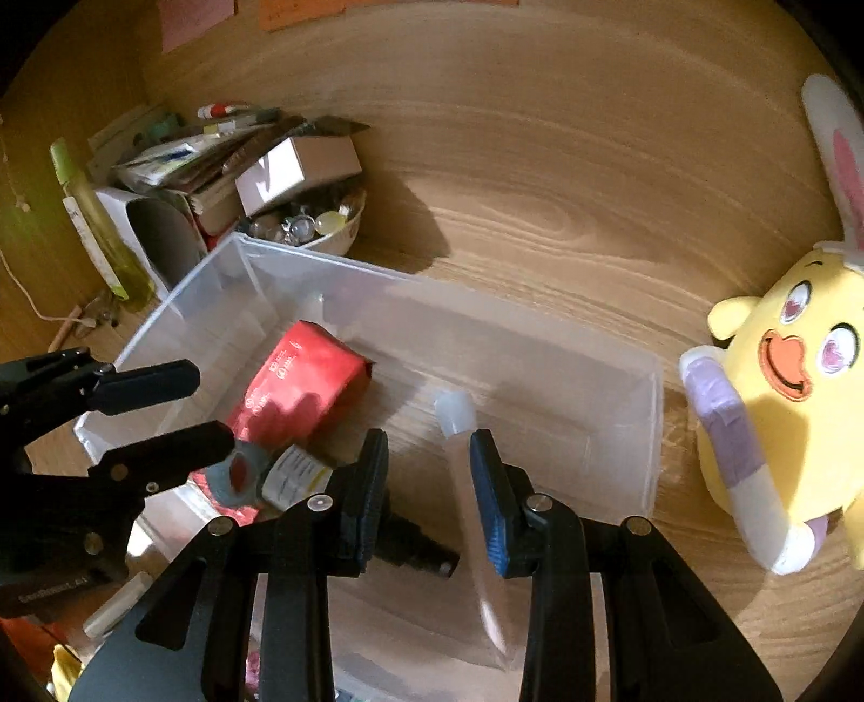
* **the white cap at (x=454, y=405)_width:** 2.1 cm
